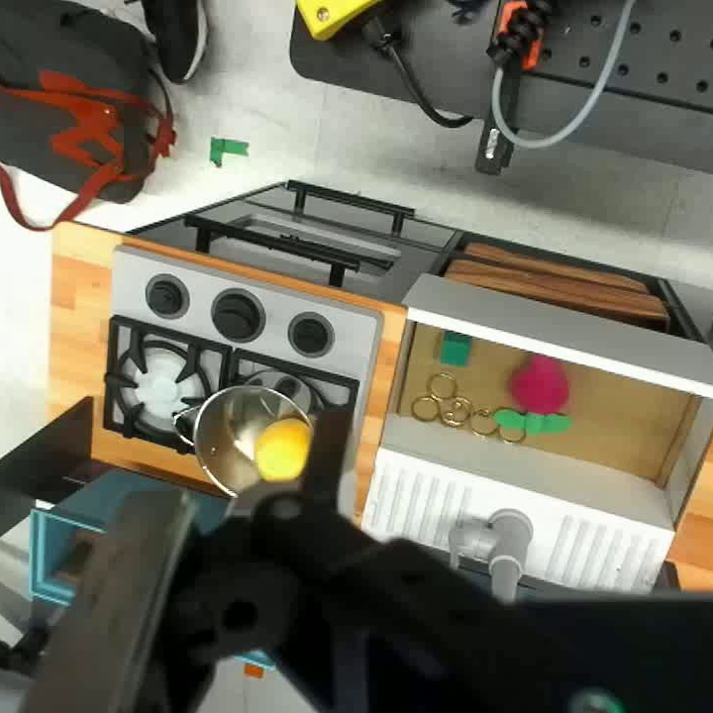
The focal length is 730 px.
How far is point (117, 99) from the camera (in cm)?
123.1
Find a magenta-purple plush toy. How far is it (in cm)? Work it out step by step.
Pixel: (537, 384)
Edges: (521, 367), (563, 407)
Span in the image = √((563 - 521)² + (407 - 367)²) = 58 px
Real span ≈ 6.6 cm
Depth = focal length × real span / span in the image = 730 × 6.6 / 58 = 83.1 cm
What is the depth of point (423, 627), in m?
0.08
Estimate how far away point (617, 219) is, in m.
1.26
